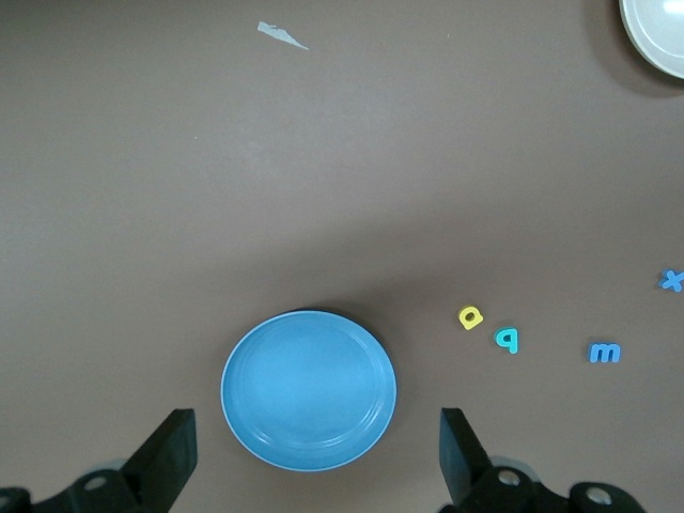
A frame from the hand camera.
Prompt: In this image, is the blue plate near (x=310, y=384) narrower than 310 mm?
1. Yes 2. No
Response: 1. Yes

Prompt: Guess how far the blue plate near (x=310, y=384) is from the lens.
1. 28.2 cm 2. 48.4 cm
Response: 2. 48.4 cm

